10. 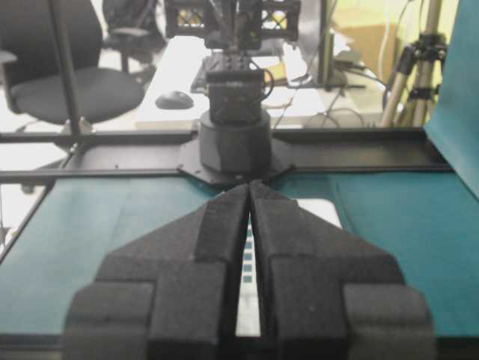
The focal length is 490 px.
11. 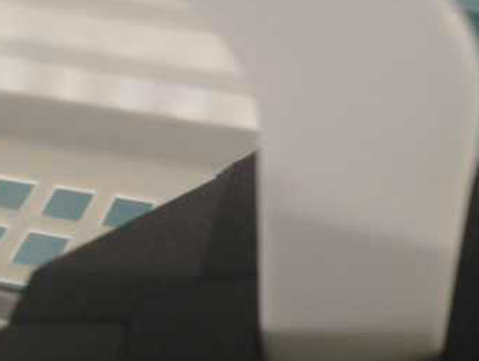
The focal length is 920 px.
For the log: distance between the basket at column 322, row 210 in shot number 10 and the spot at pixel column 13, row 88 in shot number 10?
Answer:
159 cm
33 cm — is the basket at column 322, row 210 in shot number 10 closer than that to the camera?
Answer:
no
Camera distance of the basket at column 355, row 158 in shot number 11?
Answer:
8 cm
